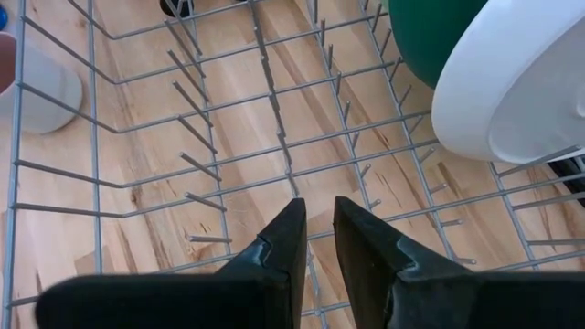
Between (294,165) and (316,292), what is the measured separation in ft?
0.468

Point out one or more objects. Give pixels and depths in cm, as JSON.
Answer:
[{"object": "white plate", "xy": [512, 82], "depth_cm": 15.2}]

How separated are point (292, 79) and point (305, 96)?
0.029 metres

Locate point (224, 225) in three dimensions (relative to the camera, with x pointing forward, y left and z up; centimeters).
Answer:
(34.4, 7.8, -6.9)

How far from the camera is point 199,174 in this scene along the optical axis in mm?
369

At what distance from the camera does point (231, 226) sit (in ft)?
1.142

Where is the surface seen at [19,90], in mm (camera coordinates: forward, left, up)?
(256, 235, 65)

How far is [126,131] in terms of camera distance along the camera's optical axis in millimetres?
392

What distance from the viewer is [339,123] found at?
0.365m

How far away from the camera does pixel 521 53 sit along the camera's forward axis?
144 millimetres

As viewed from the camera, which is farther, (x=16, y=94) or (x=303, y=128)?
(x=303, y=128)

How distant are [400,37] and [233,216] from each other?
25.1 cm

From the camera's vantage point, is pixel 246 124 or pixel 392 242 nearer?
pixel 392 242

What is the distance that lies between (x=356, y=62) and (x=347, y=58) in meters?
0.013

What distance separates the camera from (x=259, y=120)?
0.378 m

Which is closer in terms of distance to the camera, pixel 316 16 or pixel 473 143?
pixel 473 143

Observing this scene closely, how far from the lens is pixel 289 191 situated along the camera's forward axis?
35.2 cm

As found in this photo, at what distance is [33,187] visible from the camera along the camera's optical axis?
38.8 centimetres
